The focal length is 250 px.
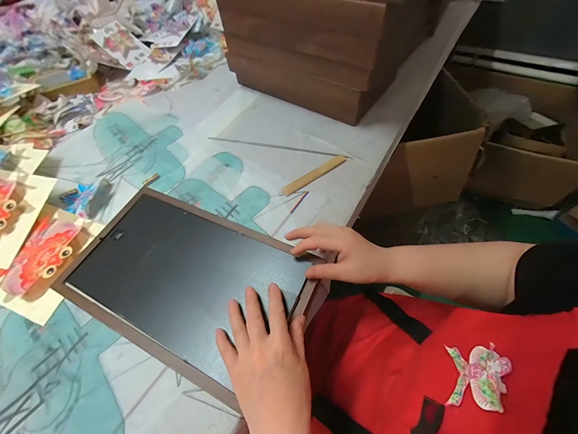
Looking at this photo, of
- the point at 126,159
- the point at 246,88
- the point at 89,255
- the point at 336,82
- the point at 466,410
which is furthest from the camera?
the point at 246,88

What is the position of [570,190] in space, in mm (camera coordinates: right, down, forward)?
(1115, -104, 1004)

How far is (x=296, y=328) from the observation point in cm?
29.6

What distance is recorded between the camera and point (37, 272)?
41.4 cm

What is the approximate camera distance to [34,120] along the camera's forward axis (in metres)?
0.631

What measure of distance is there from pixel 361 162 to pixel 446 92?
398 mm

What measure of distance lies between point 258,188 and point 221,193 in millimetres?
72

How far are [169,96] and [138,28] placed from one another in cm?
39.6

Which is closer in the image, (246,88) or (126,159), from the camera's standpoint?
(126,159)

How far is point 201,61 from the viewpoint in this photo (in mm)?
755

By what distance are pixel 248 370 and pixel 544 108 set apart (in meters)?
1.690

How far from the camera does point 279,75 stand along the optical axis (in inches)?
22.76

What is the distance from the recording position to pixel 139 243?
394mm

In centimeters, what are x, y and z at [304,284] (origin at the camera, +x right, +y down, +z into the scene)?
(2.1, 8.8, 33.4)

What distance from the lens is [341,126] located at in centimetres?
55.5

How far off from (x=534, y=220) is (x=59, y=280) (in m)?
1.539

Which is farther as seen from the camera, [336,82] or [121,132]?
[121,132]

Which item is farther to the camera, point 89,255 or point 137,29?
point 137,29

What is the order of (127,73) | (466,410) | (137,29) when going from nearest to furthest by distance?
(466,410) < (127,73) < (137,29)

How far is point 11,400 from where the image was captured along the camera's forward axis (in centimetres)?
33.6

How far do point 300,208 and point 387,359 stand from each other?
26.8cm

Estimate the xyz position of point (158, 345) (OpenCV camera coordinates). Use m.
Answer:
(-0.162, 0.159, 0.316)

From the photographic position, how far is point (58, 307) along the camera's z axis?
399 millimetres
